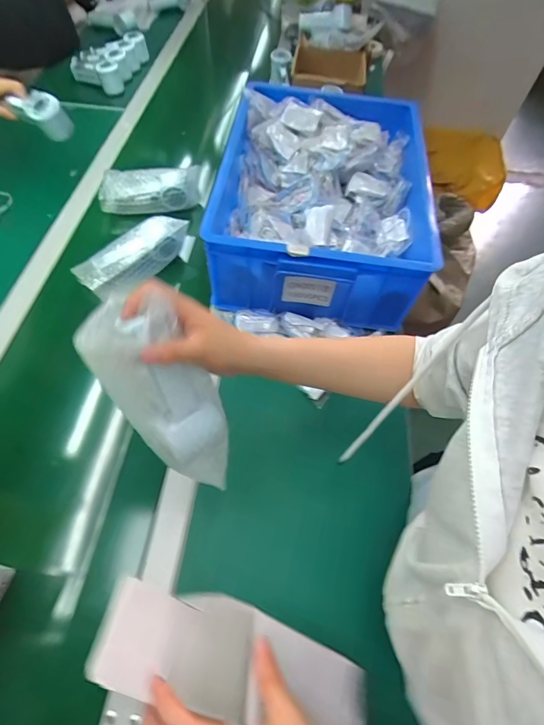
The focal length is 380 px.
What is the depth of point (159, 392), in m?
0.32
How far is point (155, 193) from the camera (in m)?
0.75
